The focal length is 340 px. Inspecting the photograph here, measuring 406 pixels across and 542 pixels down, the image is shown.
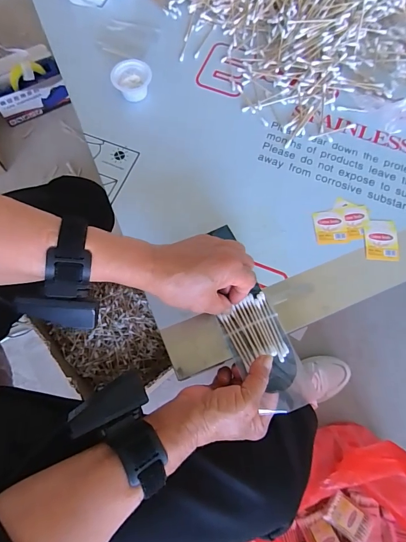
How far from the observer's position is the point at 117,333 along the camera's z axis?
0.727 m

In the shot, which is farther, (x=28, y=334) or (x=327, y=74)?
(x=28, y=334)

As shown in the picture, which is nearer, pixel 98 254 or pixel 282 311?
pixel 98 254

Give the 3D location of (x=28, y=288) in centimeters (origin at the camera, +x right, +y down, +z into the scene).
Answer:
(-15.7, 1.6, 30.1)

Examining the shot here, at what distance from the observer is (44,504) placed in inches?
9.50

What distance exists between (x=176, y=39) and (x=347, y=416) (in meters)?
0.859

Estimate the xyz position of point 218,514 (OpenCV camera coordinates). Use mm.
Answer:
(14, 220, 306)

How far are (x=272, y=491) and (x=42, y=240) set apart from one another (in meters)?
0.323

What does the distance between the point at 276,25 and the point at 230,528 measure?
24.30 inches

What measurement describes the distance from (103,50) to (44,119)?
0.621 metres

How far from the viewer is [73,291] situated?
0.304 meters

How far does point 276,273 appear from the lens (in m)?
0.399

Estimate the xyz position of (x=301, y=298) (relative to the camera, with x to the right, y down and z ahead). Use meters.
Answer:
(0.113, 0.032, 0.390)

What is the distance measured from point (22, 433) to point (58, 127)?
0.948m

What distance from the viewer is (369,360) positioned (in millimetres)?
819

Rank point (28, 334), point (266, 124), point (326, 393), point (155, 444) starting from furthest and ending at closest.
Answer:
point (28, 334)
point (326, 393)
point (266, 124)
point (155, 444)

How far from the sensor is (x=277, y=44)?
1.613 ft

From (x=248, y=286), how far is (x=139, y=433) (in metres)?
0.170

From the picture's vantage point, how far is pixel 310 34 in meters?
0.469

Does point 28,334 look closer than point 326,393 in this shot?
No

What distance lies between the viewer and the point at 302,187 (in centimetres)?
43.8

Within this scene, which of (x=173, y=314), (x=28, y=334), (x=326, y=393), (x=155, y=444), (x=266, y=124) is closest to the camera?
(x=155, y=444)

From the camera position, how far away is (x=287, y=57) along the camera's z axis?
0.476 metres
